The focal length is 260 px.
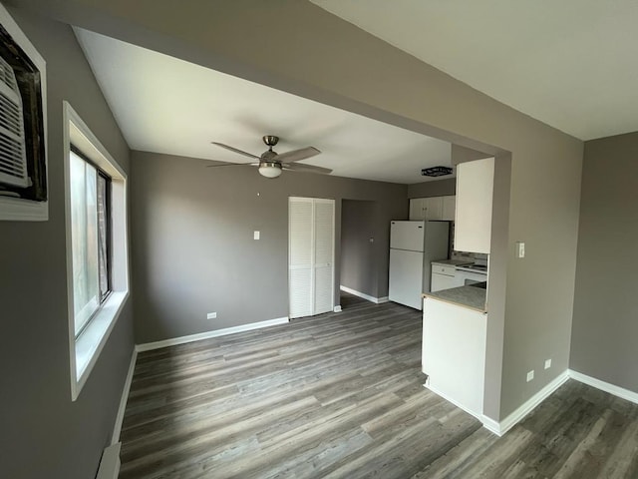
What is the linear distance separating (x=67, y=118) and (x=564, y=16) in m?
2.04

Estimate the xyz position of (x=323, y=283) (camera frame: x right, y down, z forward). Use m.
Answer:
(0.08, 0.77, 4.54)

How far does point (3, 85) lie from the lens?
59cm

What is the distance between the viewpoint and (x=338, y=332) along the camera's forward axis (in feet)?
12.4

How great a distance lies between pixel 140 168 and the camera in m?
3.09

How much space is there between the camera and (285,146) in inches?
111

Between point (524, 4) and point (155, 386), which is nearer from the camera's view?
point (524, 4)

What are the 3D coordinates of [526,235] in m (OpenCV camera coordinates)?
(1.60, -0.03, 2.01)

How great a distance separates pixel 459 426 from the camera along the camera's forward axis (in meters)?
2.06

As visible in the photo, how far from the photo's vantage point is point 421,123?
4.35ft

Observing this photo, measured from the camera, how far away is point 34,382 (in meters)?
0.79

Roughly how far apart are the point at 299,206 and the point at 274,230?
0.57m

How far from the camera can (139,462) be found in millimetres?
1712

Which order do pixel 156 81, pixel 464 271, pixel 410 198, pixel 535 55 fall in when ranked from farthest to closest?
pixel 410 198, pixel 464 271, pixel 156 81, pixel 535 55

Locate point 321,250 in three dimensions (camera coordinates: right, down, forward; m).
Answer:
(0.04, 0.19, 4.45)

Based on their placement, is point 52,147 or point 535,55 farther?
point 535,55

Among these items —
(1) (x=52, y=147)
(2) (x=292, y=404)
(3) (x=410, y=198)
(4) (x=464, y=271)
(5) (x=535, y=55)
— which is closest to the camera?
(1) (x=52, y=147)

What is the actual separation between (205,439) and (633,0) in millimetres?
3228

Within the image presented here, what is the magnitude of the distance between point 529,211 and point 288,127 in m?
2.05

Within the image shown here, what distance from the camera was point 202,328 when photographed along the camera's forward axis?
3529 mm

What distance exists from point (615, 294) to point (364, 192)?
3383mm

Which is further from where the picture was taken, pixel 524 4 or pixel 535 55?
pixel 535 55

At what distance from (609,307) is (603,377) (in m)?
0.68
